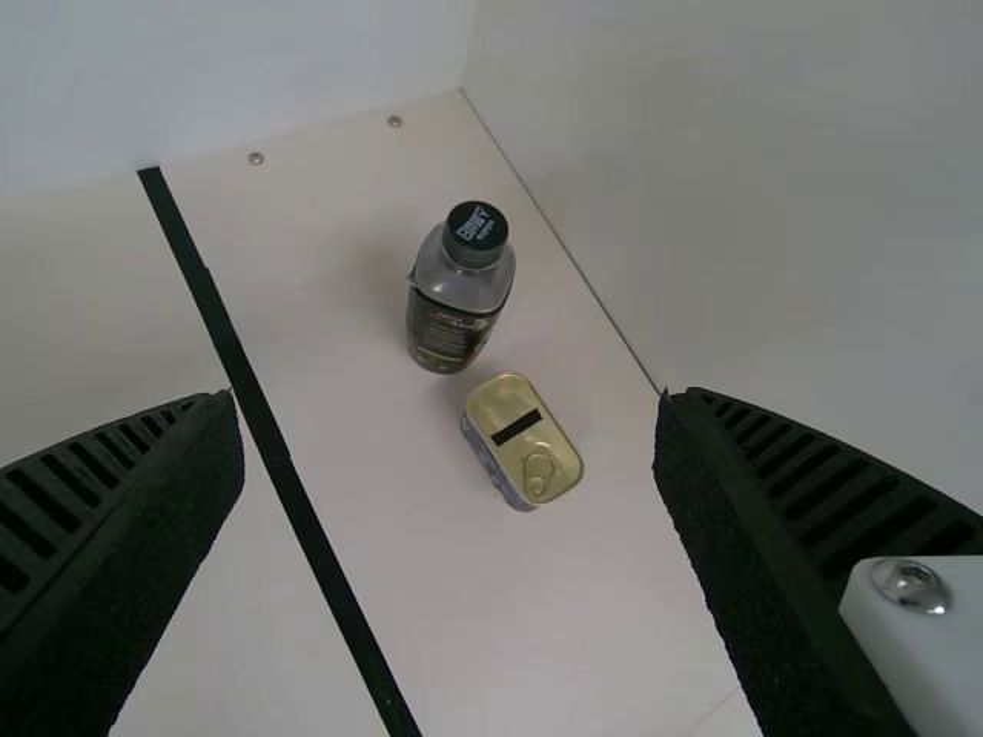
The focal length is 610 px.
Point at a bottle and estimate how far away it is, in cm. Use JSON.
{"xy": [463, 272], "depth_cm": 38.4}
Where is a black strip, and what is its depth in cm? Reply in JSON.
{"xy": [254, 406], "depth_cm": 46.2}
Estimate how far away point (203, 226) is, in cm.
51.3
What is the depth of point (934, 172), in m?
0.292
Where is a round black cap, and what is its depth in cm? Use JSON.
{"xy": [476, 229], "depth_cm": 36.7}
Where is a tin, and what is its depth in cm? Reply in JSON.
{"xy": [530, 461], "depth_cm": 44.2}
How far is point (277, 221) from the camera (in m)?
0.529
